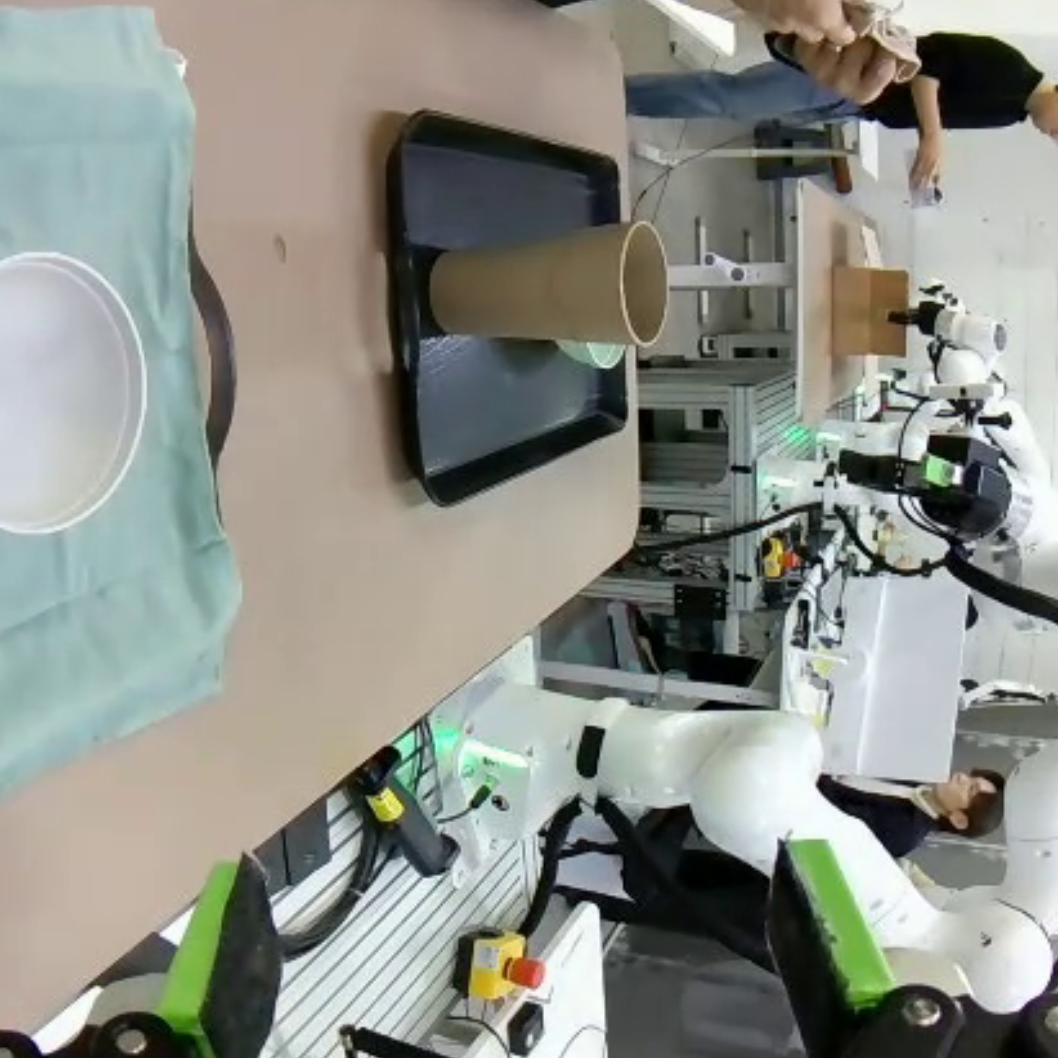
Camera distance of the tan cup? No need to be exact.
59 centimetres from the camera.
Report the longest visible dimension of the tan cup. No need to be exact.
Roughly 17 centimetres at its longest.
Before the grasp: does the tan cup fit within a 3 centimetres grip aperture? (Y/N)
N.
